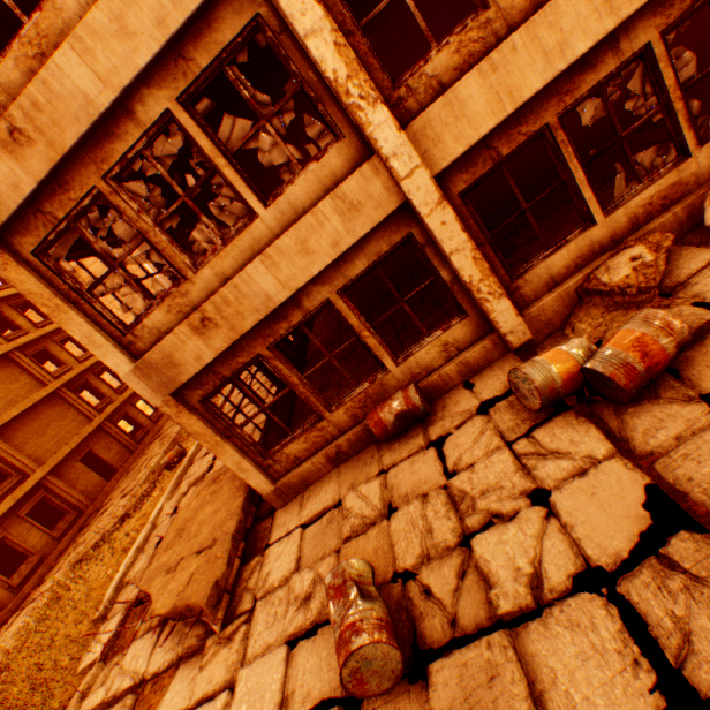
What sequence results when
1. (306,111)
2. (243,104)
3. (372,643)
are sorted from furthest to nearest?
1. (306,111)
2. (243,104)
3. (372,643)

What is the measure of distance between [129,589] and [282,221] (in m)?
8.79

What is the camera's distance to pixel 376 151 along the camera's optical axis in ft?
14.9

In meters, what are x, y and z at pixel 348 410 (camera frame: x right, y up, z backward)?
(-0.10, -0.94, -6.22)

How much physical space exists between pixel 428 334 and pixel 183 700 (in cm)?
590

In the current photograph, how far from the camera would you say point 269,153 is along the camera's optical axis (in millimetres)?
13054

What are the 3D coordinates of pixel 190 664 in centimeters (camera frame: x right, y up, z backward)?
(-235, -444, -535)

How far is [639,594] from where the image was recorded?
2617mm

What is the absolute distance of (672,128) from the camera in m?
4.78

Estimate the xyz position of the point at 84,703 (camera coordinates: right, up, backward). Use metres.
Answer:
(-4.49, -5.79, -6.23)

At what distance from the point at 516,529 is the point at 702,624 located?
136 cm

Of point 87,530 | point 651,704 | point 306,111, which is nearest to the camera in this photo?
point 651,704

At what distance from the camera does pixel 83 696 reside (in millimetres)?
6413

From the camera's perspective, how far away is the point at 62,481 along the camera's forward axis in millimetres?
19494

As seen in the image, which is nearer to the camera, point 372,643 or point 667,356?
point 372,643

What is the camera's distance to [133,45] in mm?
4134

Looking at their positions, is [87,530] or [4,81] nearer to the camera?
[4,81]

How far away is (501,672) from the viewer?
8.97 ft

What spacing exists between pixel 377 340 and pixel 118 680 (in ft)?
23.1

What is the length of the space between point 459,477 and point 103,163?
19.4 feet

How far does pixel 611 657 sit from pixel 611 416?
2204 millimetres

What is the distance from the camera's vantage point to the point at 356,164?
188 inches
